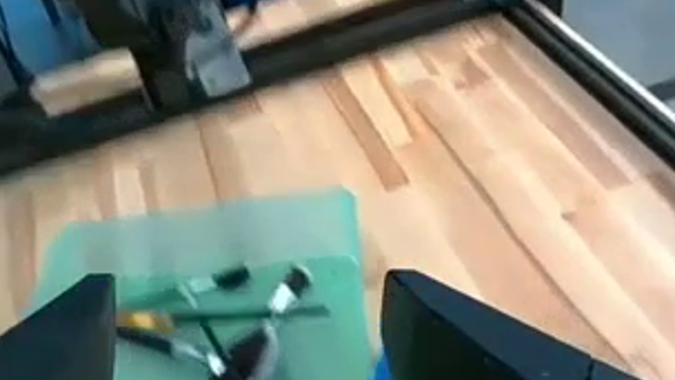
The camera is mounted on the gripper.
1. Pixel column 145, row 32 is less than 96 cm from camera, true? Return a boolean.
True
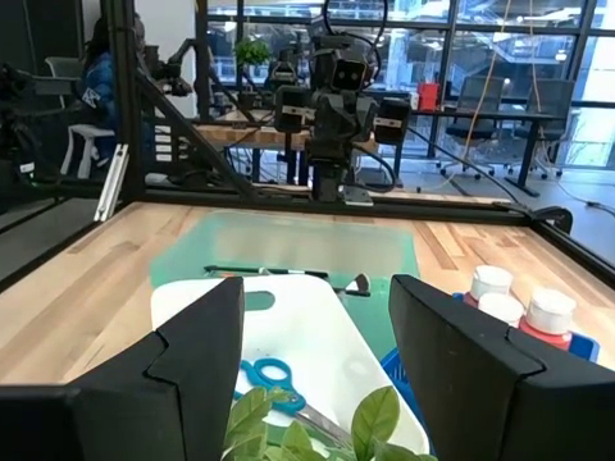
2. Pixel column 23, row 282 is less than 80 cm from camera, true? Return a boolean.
True
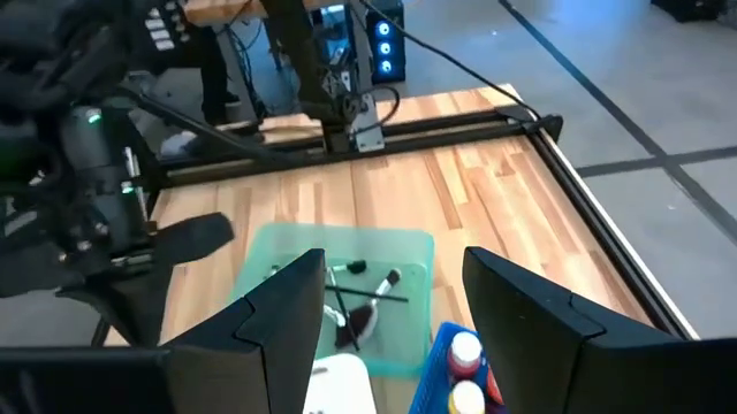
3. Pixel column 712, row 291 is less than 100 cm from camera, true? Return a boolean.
False
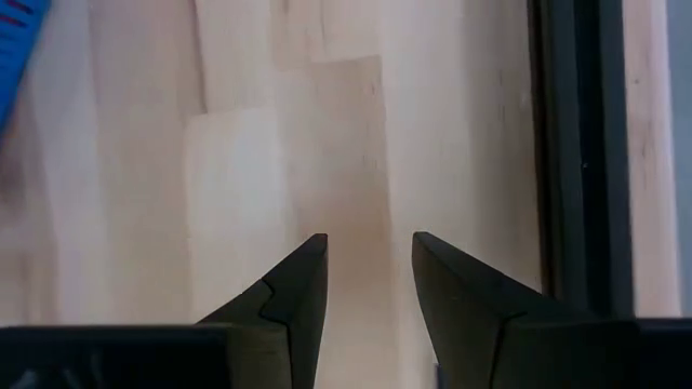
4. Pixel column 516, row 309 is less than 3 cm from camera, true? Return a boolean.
False
